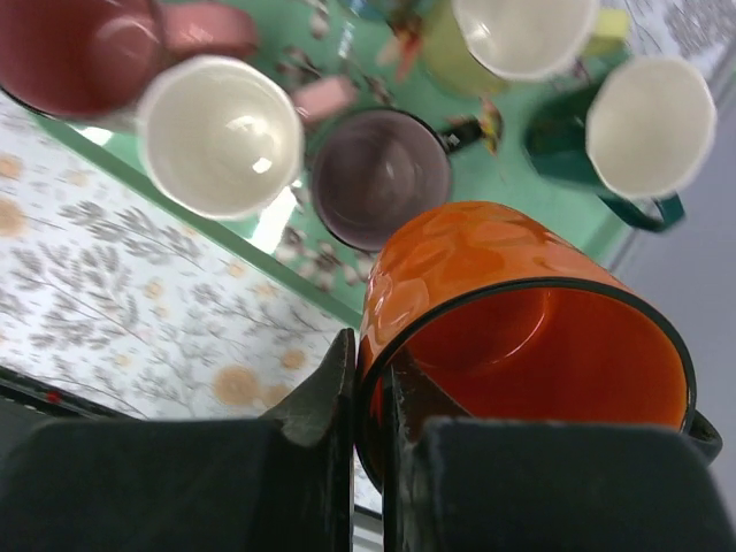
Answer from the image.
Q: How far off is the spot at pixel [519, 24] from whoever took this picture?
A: Around 12.1 in.
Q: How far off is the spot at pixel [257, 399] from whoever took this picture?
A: Around 15.7 in.
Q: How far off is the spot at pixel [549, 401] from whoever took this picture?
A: Around 6.6 in.
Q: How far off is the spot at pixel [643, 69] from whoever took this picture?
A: Around 10.2 in.
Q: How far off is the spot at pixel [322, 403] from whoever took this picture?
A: Around 3.3 in.
